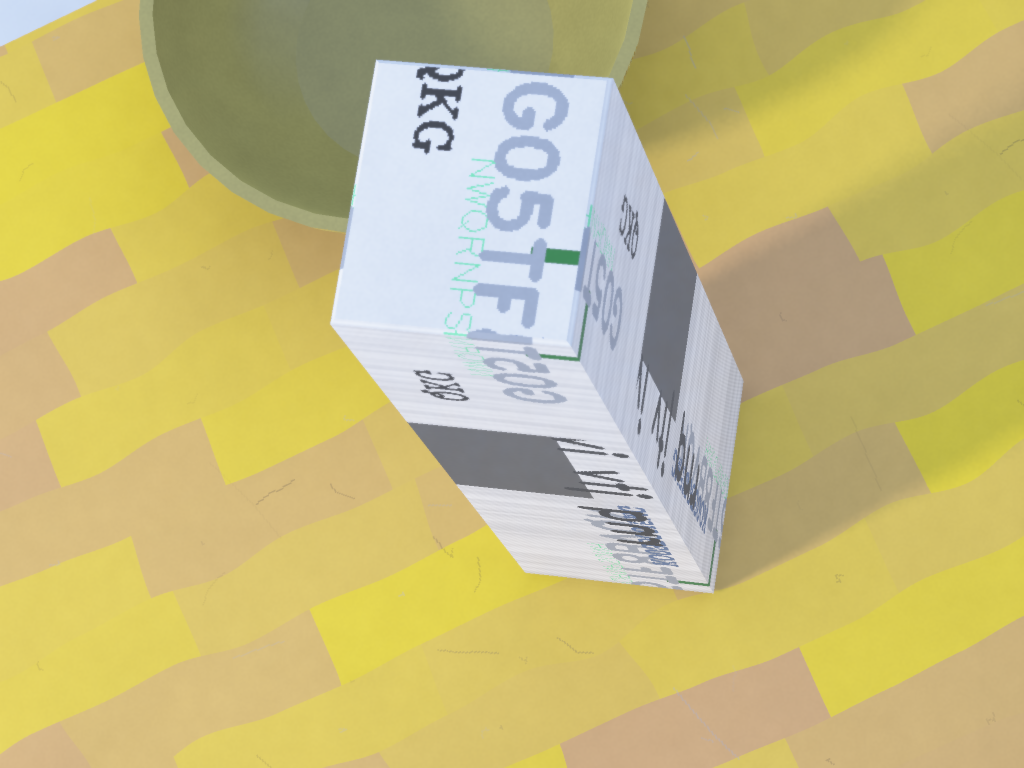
- Where along the depth axis is the box at [541, 320], counting from the camera?
[1] 33.3 cm
[2] 12.3 cm
[3] 54.8 cm
[4] 20.2 cm
- [3]
- Check whether the distance from the camera to the spot at pixel [707, 285] is below 100 cm.
[1] Yes
[2] No
- [1]
- Tell me by how much the spot at pixel [593, 64] is farther from the camera than the spot at pixel [448, 451].
[1] 10.7 cm
[2] 15.6 cm
[3] 7.3 cm
- [1]
- How far away from the viewer does the spot at pixel [174, 76] sit?
[1] 73.1 cm
[2] 159.1 cm
- [1]
- Is it more than 53 cm from the camera to the spot at pixel [365, 382]?
[1] No
[2] Yes
- [2]
- What's the camera depth reading for the spot at pixel [425, 632]?
[1] 71.9 cm
[2] 543.6 cm
[3] 141.1 cm
[4] 277.0 cm
- [1]
